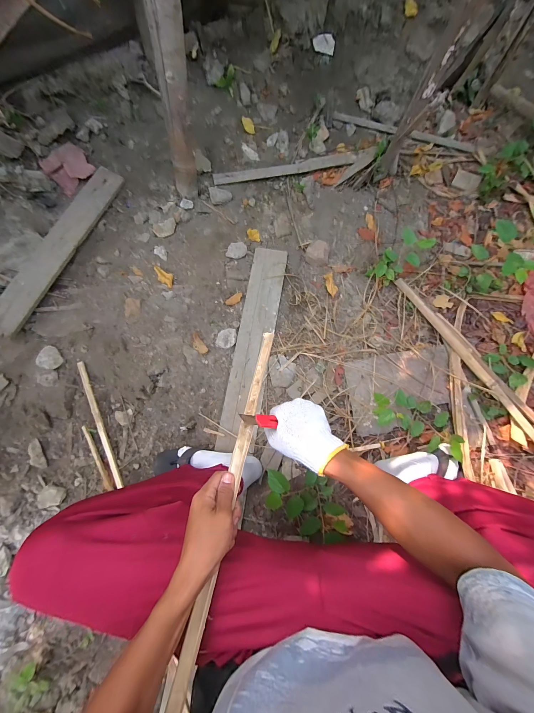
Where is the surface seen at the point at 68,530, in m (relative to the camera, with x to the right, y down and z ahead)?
(-0.278, 0.244, 0.374)

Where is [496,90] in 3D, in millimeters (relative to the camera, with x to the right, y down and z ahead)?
(813, -943, 944)

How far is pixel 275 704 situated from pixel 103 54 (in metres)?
1.51

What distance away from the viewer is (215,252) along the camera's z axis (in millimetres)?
869

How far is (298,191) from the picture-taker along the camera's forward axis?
0.92 m

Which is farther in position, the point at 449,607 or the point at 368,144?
the point at 368,144

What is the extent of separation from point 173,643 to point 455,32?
1181mm

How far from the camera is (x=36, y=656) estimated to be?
61.0 centimetres

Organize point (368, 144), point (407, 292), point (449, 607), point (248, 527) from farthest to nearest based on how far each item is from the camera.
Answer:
point (368, 144) → point (407, 292) → point (248, 527) → point (449, 607)

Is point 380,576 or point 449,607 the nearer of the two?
point 449,607

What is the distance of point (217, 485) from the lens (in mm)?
385

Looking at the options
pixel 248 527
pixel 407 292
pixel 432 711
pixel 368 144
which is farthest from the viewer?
pixel 368 144

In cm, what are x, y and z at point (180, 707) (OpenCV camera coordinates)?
(-10.1, 41.1, 31.2)

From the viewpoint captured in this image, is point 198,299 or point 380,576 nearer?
point 380,576

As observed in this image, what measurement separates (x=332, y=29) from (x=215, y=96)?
459 millimetres

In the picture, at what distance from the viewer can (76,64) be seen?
816 mm

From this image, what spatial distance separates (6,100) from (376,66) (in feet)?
3.95

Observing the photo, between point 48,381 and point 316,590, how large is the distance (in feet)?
2.69

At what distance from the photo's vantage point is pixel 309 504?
655 millimetres

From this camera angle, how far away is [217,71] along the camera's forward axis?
0.93 meters

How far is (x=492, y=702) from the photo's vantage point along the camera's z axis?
22.4 cm

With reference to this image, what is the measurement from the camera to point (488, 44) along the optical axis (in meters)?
0.88

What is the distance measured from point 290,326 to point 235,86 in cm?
87.9
